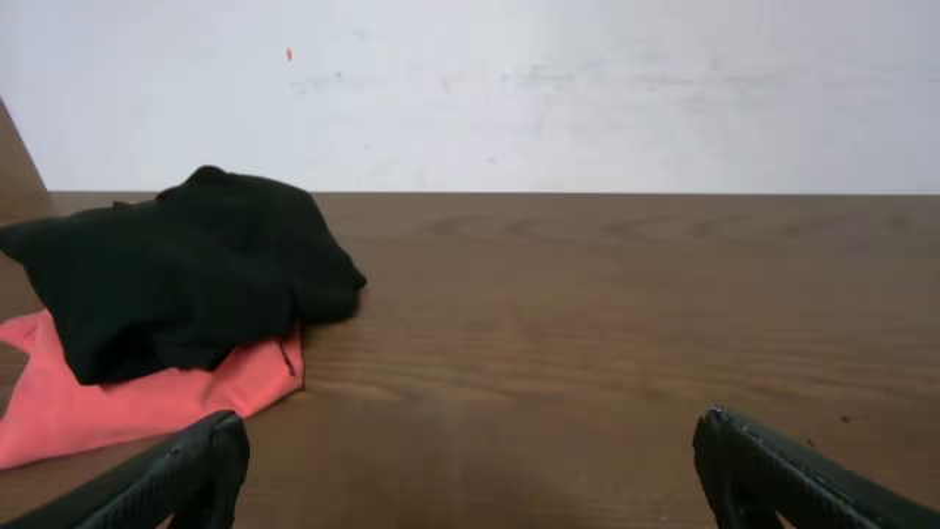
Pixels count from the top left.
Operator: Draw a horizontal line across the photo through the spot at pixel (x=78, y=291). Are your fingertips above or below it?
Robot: The fingertips appear below the spot at pixel (x=78, y=291) in the photo.
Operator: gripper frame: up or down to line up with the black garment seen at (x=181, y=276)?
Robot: Move down.
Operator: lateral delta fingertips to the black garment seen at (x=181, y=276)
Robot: It comes to 0.180 meters to the left.
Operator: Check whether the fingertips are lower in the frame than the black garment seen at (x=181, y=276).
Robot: Yes.
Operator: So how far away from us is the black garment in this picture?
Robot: It's 0.293 meters away.
